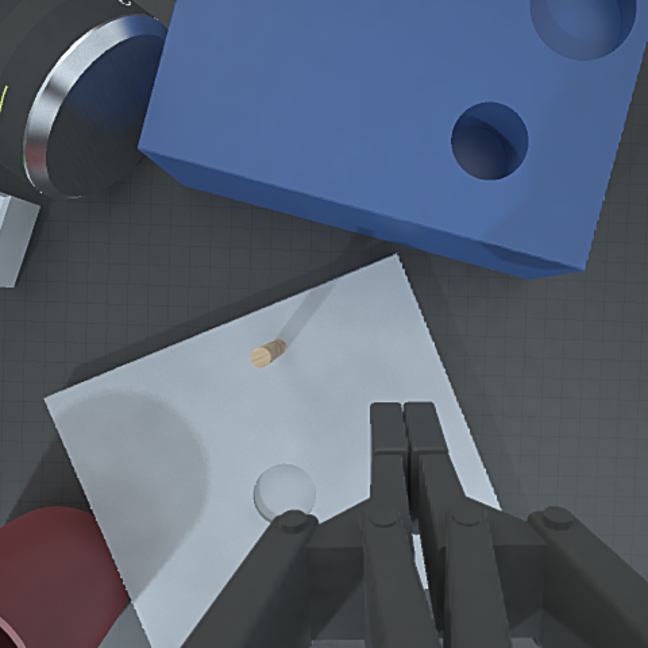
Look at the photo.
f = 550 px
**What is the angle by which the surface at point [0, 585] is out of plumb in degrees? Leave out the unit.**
0

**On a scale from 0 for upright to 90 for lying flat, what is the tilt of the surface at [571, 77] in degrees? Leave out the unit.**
90

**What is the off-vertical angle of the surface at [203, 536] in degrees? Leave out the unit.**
90

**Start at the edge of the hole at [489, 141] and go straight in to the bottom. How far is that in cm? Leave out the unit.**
2.6

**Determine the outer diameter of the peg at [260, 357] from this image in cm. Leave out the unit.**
0.6

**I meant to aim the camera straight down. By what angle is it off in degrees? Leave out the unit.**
2

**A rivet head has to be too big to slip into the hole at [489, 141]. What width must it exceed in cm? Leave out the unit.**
2.6

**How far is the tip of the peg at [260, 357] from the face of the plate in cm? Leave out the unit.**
5.2

